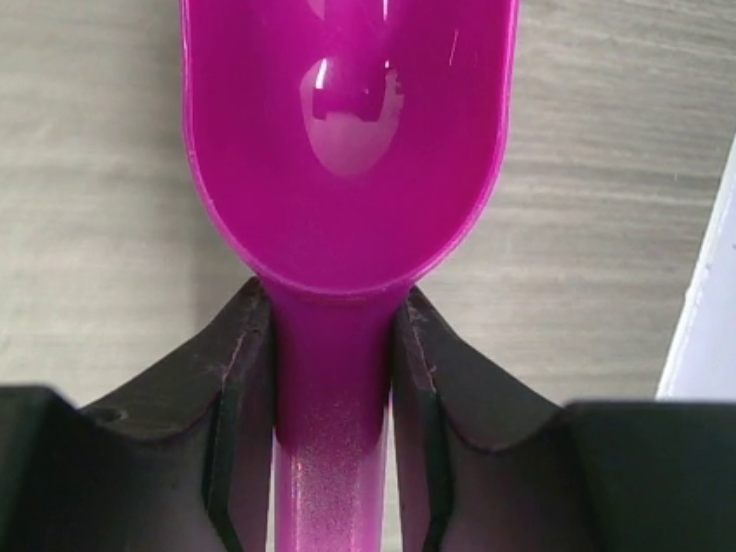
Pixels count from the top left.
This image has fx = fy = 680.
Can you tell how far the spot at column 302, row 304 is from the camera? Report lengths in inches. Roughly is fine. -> The spot at column 302, row 304 sits about 5 inches away.
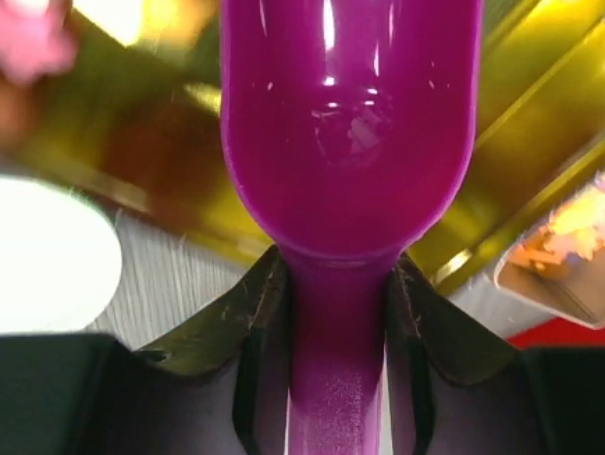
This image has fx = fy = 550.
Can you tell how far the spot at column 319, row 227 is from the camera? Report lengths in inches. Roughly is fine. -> The spot at column 319, row 227 sits about 5 inches away.
